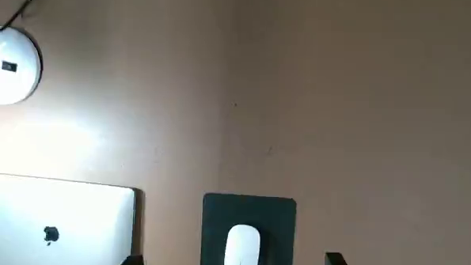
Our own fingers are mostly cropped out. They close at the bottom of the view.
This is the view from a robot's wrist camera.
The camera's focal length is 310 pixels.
fingertips to the white mouse, forward component along the gripper's axis only? Measure in inches.
14.0
